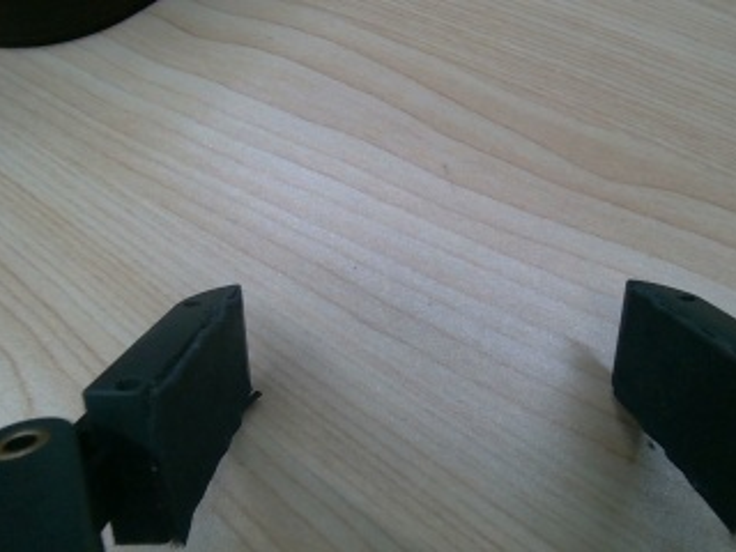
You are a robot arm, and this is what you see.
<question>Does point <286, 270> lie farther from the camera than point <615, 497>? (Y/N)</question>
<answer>Y</answer>
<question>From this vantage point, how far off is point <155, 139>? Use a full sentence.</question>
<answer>The picture puts point <155, 139> at a depth of 5.6 inches.</answer>
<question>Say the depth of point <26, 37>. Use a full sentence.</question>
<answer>Looking through the camera, point <26, 37> is about 6.3 inches away.</answer>
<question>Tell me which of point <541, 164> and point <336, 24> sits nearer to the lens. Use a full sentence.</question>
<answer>Of point <336, 24> and point <541, 164>, the one nearer the lens is point <541, 164>.</answer>
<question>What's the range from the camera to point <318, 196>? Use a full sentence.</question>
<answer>Measured from the camera, point <318, 196> is 5.1 inches away.</answer>
